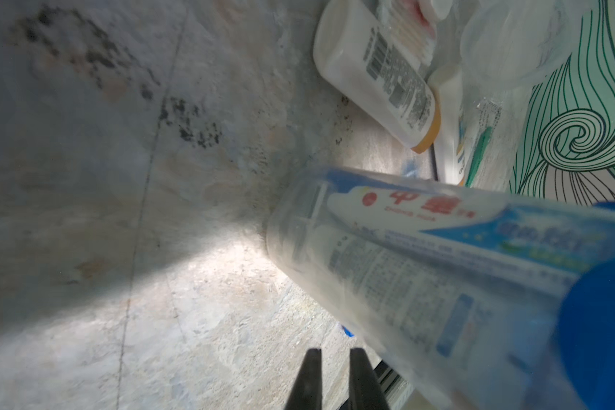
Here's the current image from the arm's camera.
Hand cam up/down from the gripper's centerline for the bottle near (360, 62) = up
the bottle near (360, 62) left or right of hand = right
fingers to the bottle near (360, 62) forward along the gripper's axis (millimetres) = 77
